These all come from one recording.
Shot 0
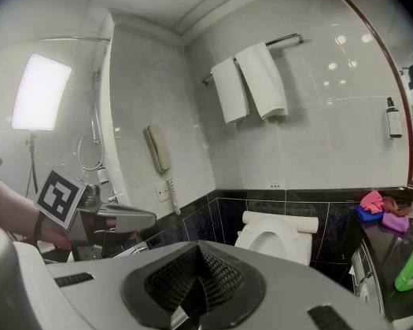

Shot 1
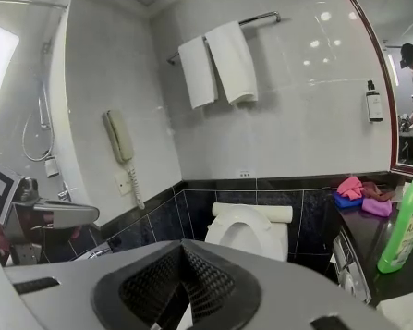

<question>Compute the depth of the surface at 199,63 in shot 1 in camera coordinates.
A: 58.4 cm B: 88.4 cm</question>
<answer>A</answer>
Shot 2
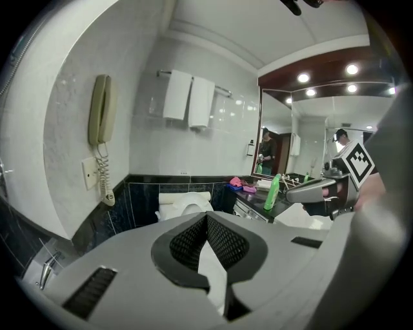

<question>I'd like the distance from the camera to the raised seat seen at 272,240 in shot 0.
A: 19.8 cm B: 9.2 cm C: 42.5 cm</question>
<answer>C</answer>
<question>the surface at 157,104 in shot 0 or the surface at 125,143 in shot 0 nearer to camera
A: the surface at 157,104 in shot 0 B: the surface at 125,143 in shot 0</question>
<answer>B</answer>
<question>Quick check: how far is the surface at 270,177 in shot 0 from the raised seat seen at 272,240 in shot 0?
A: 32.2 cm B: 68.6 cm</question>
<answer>A</answer>
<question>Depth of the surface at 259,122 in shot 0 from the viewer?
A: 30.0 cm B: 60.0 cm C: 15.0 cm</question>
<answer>B</answer>
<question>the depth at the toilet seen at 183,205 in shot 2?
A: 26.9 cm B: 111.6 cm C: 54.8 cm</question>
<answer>C</answer>
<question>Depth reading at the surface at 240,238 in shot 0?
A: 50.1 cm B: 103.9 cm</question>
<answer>A</answer>
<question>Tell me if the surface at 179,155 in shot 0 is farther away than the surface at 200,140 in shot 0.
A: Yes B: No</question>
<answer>B</answer>
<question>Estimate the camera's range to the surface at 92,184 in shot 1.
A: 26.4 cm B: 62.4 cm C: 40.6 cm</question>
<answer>C</answer>
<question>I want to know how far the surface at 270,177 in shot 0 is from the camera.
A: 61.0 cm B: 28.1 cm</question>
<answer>A</answer>
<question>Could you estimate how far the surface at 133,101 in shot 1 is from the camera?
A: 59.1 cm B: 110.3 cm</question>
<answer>A</answer>
